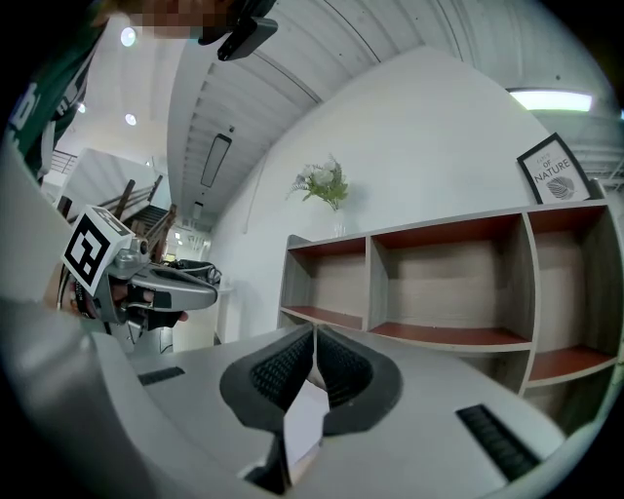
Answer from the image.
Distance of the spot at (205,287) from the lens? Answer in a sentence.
Relative to the camera, the spot at (205,287) sits at a depth of 153 mm.
